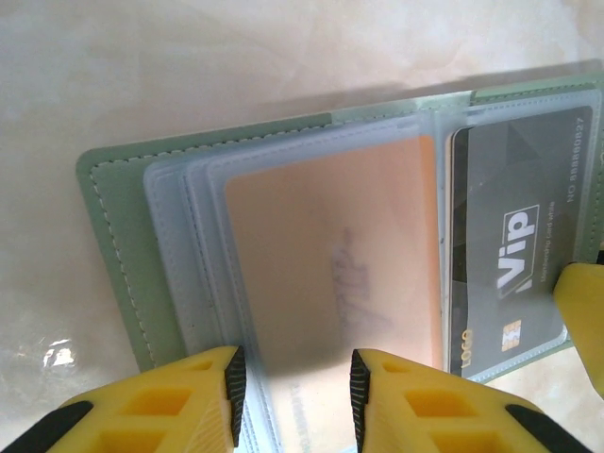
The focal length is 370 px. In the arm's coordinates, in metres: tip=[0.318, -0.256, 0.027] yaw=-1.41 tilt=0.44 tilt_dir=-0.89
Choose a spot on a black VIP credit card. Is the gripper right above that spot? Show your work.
Black VIP credit card: pixel (514, 254)
Going straight down, the gripper lands at: (289, 351)
Gap right in the image ~ 0.078 m
Gap up in the image ~ 0.020 m
Image right, in the arm's axes = (cos(yaw), sin(yaw)) = (cos(-1.41), sin(-1.41)) = (0.160, -0.987)
Image up, in the arm's axes = (-sin(yaw), cos(yaw)) = (0.987, 0.160)
Move = gap right * image right + gap up * image up = 0.078 * (0.160, -0.987) + 0.020 * (0.987, 0.160) = (0.032, -0.074) m
Goal = tip + move = (0.318, -0.256) + (0.032, -0.074) = (0.350, -0.330) m
Distance to move = sqrt(0.032**2 + (-0.074)**2) = 0.081 m
Lined up (within 0.02 m)? 0.081 >= 0.02, so no
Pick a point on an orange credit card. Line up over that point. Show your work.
Orange credit card: pixel (331, 265)
Going straight down, the gripper lands at: (289, 351)
Gap right in the image ~ 0.012 m
Gap up in the image ~ 0.023 m
Image right, in the arm's axes = (cos(yaw), sin(yaw)) = (cos(-1.41), sin(-1.41)) = (0.160, -0.987)
Image up, in the arm's axes = (-sin(yaw), cos(yaw)) = (0.987, 0.160)
Move = gap right * image right + gap up * image up = 0.012 * (0.160, -0.987) + 0.023 * (0.987, 0.160) = (0.025, -0.008) m
Goal = tip + move = (0.318, -0.256) + (0.025, -0.008) = (0.343, -0.264) m
Distance to move = sqrt(0.025**2 + (-0.008)**2) = 0.026 m
Lined up to begin with (within 0.02 m)? 0.026 >= 0.02, so no
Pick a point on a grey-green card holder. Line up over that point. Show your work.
Grey-green card holder: pixel (111, 217)
Going straight down, the gripper lands at: (289, 351)
Gap right in the image ~ -0.039 m
Gap up in the image ~ 0.039 m
Image right, in the arm's axes = (cos(yaw), sin(yaw)) = (cos(-1.41), sin(-1.41)) = (0.160, -0.987)
Image up, in the arm's axes = (-sin(yaw), cos(yaw)) = (0.987, 0.160)
Move = gap right * image right + gap up * image up = -0.039 * (0.160, -0.987) + 0.039 * (0.987, 0.160) = (0.032, 0.045) m
Goal = tip + move = (0.318, -0.256) + (0.032, 0.045) = (0.350, -0.211) m
Distance to move = sqrt(0.032**2 + 0.045**2) = 0.055 m
Lined up to begin with (within 0.02 m)? 0.055 >= 0.02, so no
